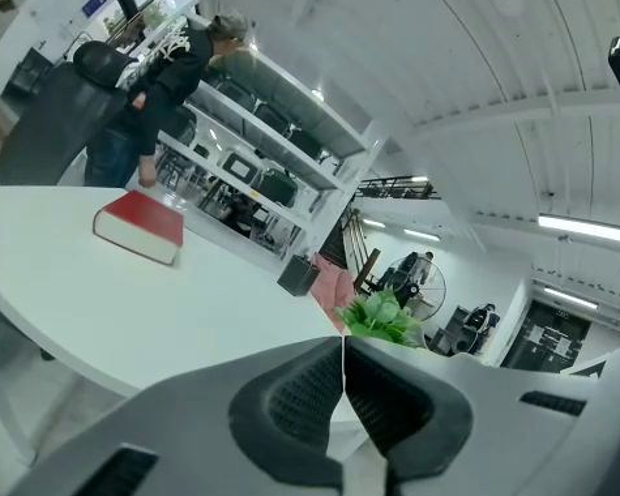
In this photo, does the surface at (265, 343) lie less than 0.64 metres from the point the shot was taken from? Yes
If I'm looking through this camera, how far away is the surface at (188, 110), in meters? 1.22
Quick one: how much further out is the surface at (487, 200) than the surface at (453, 92), in meters? 1.01
what is distance of the surface at (341, 286) to the camera
(in meters) 2.11
i need the depth for the surface at (448, 106)
(in meters) 1.50
